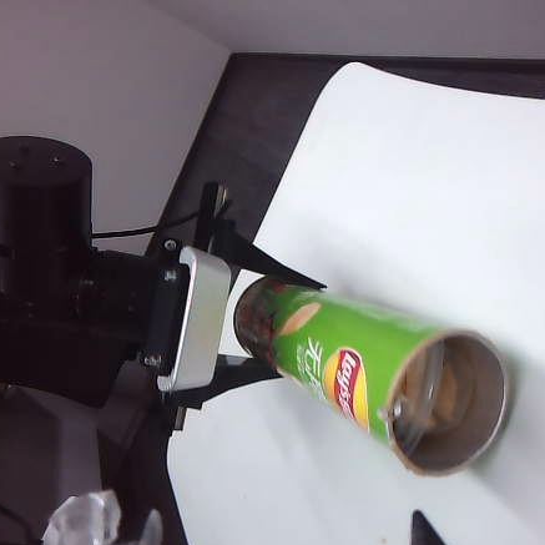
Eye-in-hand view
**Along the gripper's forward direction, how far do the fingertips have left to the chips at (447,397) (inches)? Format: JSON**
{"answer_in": 6.0}

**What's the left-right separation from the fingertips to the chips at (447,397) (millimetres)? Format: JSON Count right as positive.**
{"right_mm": 61}

